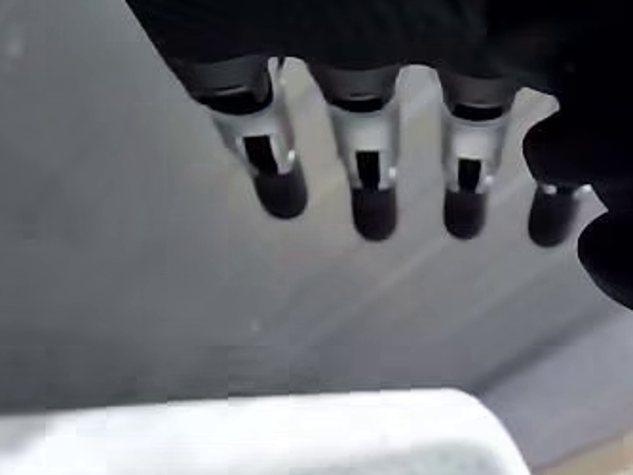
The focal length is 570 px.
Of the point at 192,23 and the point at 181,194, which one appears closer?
the point at 192,23

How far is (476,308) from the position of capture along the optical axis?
1.432 feet

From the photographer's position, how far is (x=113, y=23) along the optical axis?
24.2 cm

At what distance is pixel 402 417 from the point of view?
17.2cm

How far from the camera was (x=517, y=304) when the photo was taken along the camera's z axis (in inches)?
17.58

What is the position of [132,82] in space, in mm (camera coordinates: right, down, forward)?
(-70, -58, 258)

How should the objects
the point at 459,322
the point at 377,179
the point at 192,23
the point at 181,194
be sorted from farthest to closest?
the point at 459,322 → the point at 181,194 → the point at 377,179 → the point at 192,23

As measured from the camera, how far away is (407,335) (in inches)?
17.42

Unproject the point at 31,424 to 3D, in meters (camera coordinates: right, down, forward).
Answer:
(-0.050, 0.034, 0.111)

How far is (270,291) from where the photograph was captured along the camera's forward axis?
36.8cm

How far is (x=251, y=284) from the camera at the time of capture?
0.359 meters

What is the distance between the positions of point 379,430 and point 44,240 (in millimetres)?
208

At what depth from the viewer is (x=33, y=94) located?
0.837 feet

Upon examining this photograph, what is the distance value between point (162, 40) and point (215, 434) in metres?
0.078

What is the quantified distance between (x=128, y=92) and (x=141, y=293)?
0.124 meters

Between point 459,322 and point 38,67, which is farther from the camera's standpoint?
point 459,322

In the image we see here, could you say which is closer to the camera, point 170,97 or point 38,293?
point 170,97

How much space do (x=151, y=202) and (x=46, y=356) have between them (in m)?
0.133

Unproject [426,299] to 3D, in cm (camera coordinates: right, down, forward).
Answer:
(8.0, 4.5, 41.2)

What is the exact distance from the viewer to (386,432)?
165 mm

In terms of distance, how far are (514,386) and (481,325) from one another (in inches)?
4.79

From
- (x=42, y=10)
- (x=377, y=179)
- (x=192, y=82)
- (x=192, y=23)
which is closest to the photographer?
(x=192, y=23)

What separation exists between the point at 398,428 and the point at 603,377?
396 mm
